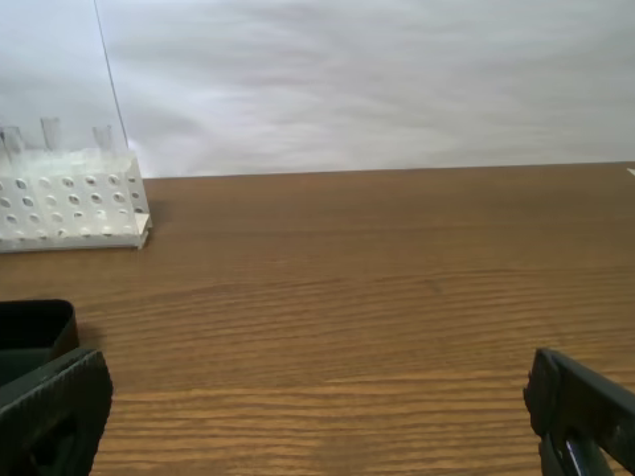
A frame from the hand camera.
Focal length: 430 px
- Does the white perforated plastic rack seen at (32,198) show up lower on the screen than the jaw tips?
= no
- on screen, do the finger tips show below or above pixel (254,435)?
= above
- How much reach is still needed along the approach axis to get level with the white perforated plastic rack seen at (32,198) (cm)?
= 29
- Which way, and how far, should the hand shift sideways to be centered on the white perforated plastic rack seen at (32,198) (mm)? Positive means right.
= -298
